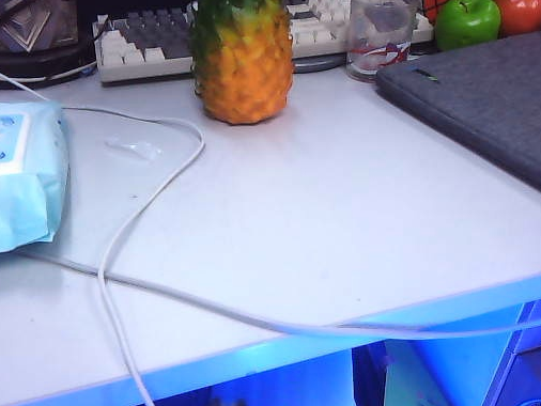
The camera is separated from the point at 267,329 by 275 mm.
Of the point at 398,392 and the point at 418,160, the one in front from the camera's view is the point at 418,160.
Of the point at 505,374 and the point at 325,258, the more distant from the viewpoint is the point at 505,374.
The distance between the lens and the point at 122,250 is 334 mm.
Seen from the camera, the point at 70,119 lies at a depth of 513 mm.
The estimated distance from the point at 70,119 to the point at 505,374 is 695 mm.
